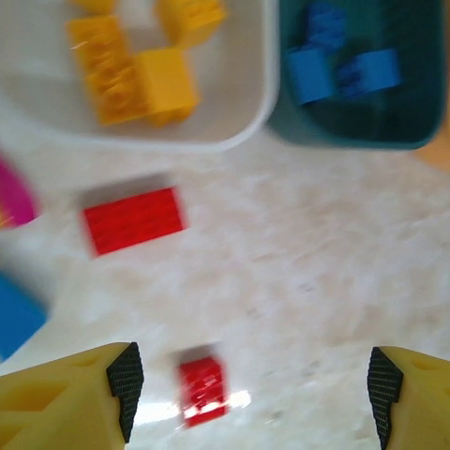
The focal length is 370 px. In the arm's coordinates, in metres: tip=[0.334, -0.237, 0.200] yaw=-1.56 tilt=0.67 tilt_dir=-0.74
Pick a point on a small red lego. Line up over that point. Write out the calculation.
Small red lego: at (202, 389)
Where the gripper would land: (128, 280)
Offset right in the picture ≈ 0.049 m
Offset up in the picture ≈ -0.079 m
Picture right, in the arm's axes = (cos(yaw), sin(yaw)) = (cos(-1.56), sin(-1.56)) = (0.011, -1.000)
Picture up, in the arm's axes = (-sin(yaw), cos(yaw)) = (1.000, 0.011)
Move = offset right × picture right + offset up × picture up = 0.049 × (0.011, -1.000) + (-0.079) × (1.000, 0.011) = (-0.078, -0.050) m
Goal = tip + move = (0.334, -0.237) + (-0.078, -0.050) = (0.256, -0.287) m
Distance to move = √((-0.078)² + (-0.050)²) = 0.093 m
Already lined up (within 0.02 m)? 0.093 ≥ 0.02, so no
